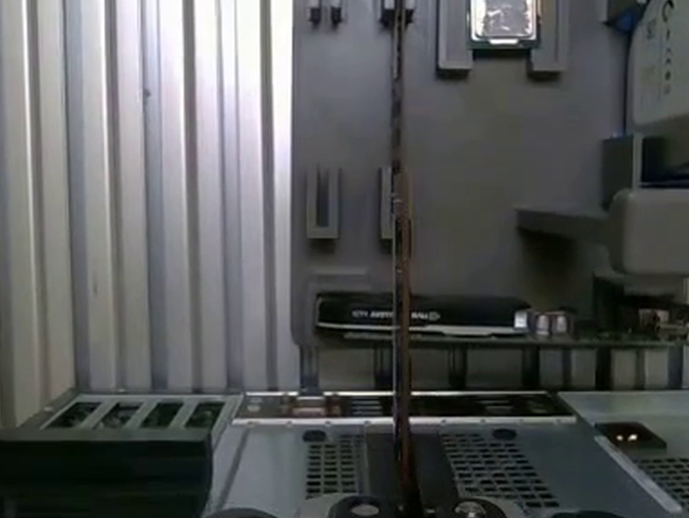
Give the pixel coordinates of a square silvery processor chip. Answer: 504,8
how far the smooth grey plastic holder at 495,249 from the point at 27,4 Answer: 268 millimetres
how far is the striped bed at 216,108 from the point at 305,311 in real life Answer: I don't see the striped bed anywhere in the frame.
